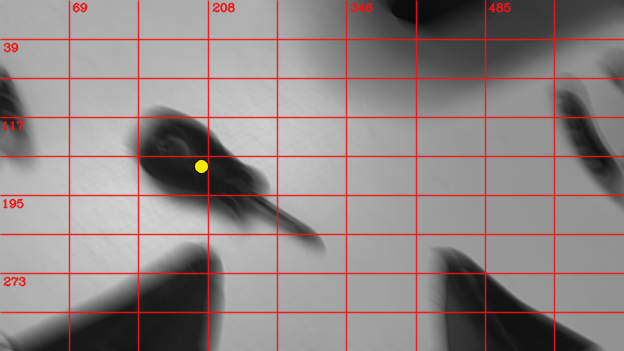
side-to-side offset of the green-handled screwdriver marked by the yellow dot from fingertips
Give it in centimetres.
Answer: left 6.3
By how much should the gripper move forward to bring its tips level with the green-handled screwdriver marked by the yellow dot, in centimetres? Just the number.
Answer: 11.4
